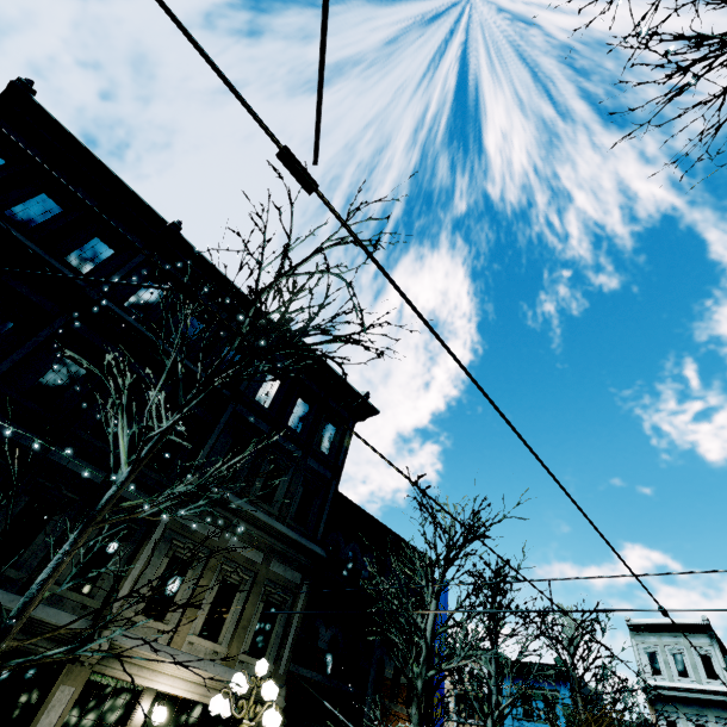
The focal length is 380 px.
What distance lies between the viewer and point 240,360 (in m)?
7.48

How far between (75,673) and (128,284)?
9241 mm

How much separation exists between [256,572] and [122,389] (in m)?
6.59

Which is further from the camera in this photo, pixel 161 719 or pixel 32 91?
pixel 32 91

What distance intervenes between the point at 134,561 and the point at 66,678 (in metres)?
2.20

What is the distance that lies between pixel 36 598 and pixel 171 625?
5.06m

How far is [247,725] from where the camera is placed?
6.19 metres

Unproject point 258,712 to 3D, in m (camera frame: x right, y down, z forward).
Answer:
(-1.79, 5.96, 6.44)

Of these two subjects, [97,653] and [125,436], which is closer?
[97,653]

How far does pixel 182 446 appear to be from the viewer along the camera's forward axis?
11.4m

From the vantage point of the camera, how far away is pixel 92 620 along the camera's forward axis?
839 cm

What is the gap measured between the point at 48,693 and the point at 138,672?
1573 millimetres

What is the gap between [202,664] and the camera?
9.13 m

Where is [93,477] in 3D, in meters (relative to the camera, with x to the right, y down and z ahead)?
(-6.61, 2.81, 9.41)

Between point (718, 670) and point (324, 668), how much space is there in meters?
30.6

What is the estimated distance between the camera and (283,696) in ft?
32.9

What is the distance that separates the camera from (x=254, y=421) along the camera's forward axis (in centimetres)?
1319

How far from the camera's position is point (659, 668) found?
2713 cm

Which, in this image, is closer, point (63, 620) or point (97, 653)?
point (97, 653)

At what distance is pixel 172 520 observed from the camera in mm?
10017

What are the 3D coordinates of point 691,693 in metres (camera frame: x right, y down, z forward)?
(22.34, 22.42, 25.21)

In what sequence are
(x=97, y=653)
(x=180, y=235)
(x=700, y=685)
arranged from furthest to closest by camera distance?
(x=700, y=685), (x=180, y=235), (x=97, y=653)

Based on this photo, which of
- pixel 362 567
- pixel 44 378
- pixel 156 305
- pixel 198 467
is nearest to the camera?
pixel 44 378
